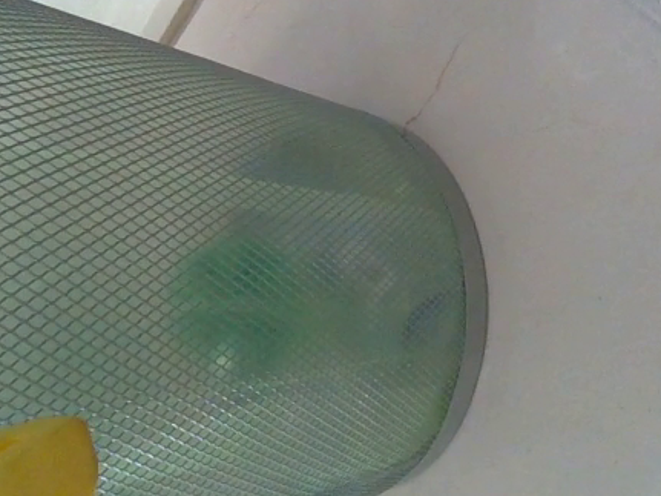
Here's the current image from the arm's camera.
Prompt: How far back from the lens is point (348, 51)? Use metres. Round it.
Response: 0.36 m

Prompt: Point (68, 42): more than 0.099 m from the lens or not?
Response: Yes

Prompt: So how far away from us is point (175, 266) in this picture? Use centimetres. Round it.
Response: 18 cm

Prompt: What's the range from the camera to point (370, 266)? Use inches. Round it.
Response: 9 in

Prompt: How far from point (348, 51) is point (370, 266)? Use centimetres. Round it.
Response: 18 cm

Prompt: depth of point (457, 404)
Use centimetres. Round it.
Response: 27 cm

